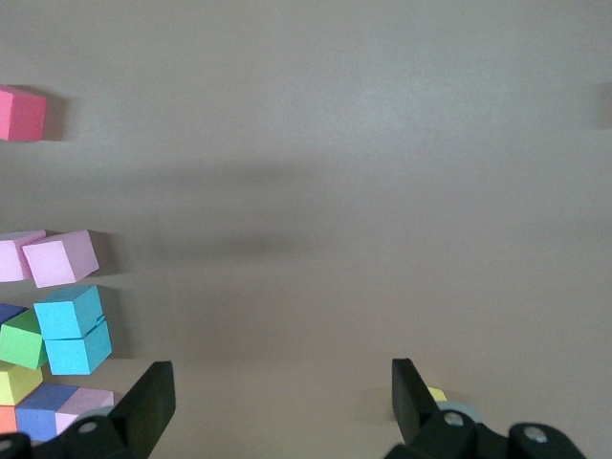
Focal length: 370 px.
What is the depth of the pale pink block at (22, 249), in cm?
53.2
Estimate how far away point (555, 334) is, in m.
0.574
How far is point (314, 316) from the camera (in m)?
0.582
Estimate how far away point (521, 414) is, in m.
0.614
